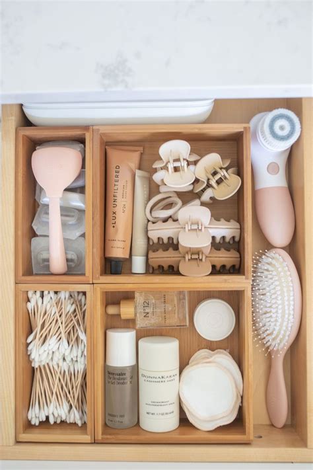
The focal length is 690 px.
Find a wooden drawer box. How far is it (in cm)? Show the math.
Location: (186, 353)
Edges: (95, 326), (251, 394)
Span in the image = √((251 - 95)² + (394 - 326)²) = 170 px
Actual span ≈ 18.3 cm
Distance = focal length × actual span / span in the image = 690 × 18.3 / 170 = 74.3 cm
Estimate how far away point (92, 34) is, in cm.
40.8
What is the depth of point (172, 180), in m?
0.752
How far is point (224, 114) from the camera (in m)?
0.805
